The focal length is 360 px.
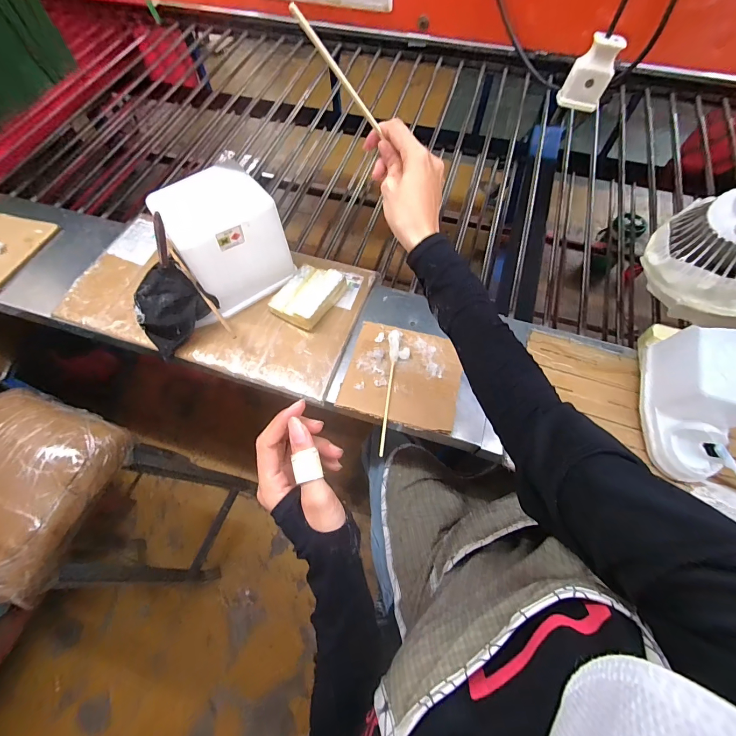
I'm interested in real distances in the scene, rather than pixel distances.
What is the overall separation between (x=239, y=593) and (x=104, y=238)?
1.04 m

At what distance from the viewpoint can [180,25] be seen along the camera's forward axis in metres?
1.17

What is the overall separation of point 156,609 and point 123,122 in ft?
4.70

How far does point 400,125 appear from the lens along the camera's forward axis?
0.35m

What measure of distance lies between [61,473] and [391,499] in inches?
21.21

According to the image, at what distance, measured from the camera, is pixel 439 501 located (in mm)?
644

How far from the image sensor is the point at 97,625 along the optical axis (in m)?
1.01

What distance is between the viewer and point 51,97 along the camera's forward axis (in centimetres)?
94.9

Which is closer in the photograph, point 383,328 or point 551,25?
point 551,25

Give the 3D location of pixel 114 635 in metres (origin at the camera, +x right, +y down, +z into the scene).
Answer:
(-0.724, 0.764, 1.015)

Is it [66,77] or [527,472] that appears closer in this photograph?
[527,472]

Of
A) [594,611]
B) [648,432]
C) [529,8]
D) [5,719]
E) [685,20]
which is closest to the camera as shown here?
[594,611]

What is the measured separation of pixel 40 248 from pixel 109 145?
19.73 inches

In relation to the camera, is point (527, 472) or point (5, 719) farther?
point (5, 719)

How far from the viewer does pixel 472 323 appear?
0.35 metres

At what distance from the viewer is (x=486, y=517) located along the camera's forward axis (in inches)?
20.59

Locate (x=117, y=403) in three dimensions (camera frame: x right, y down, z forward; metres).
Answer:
(-0.900, 0.128, 1.274)

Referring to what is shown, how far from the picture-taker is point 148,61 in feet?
3.65

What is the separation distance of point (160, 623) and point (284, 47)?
1764 millimetres

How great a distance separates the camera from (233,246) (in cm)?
51.5

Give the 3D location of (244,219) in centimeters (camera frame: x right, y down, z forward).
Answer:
(-17.3, -20.7, 49.7)

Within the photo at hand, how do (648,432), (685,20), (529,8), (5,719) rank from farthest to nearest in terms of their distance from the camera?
(5,719) > (648,432) > (685,20) > (529,8)

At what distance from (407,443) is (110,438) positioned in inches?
21.24
